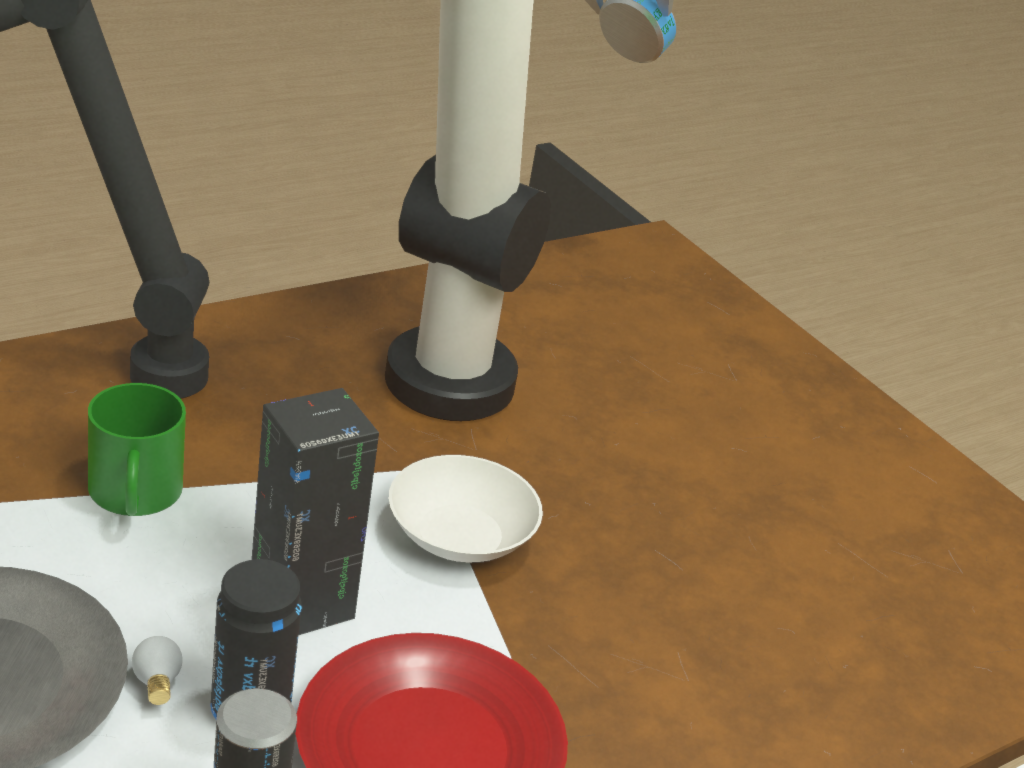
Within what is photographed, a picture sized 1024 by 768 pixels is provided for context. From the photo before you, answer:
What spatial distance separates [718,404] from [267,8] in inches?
111.14

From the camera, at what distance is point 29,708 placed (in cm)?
115.0

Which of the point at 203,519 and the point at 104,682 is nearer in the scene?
the point at 104,682

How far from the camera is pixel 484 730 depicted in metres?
1.203

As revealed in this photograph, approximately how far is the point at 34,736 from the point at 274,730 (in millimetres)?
233

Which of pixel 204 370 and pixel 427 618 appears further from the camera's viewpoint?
pixel 204 370

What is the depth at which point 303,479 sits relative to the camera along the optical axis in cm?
116.3

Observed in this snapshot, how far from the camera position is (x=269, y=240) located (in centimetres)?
309.3

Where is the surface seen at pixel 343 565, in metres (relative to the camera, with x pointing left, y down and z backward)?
(0.138, 0.149, -1.243)

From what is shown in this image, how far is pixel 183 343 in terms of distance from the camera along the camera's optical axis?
1490mm

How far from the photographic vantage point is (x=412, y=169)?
345.6 centimetres

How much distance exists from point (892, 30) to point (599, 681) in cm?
391.3

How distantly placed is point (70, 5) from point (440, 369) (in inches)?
19.80

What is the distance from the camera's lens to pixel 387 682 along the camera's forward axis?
122.5 cm

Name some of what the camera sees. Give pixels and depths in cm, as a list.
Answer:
- mug (136,461): 130.0 cm
- bowl (465,507): 142.9 cm

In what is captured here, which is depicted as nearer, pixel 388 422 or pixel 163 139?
pixel 388 422

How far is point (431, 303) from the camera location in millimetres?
1517

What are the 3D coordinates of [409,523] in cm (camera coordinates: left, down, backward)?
(9.4, 12.8, -138.5)
